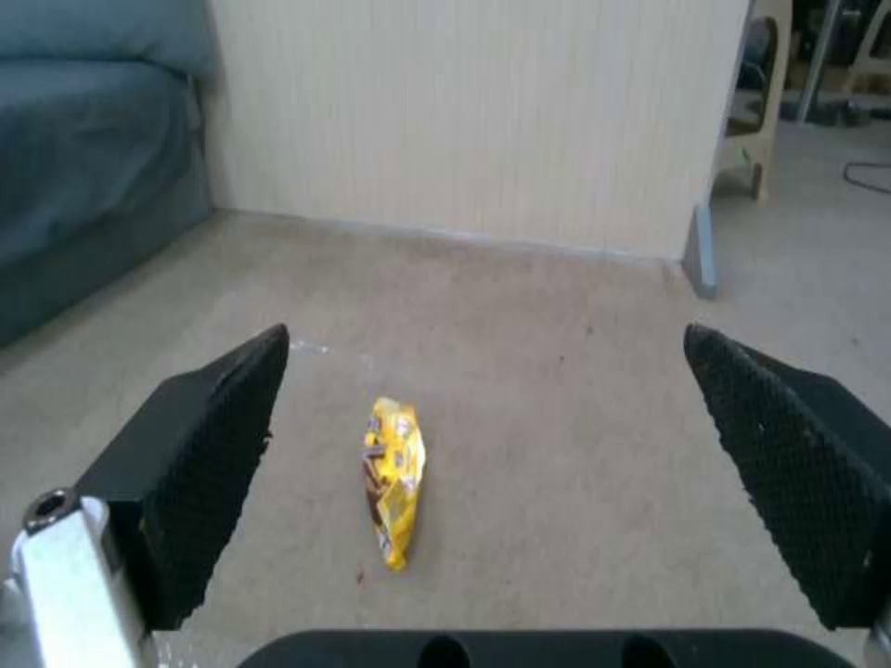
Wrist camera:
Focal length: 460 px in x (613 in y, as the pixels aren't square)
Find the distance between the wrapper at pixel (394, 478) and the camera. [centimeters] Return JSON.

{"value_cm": 55.4}

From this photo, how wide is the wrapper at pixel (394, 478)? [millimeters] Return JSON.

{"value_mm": 67}

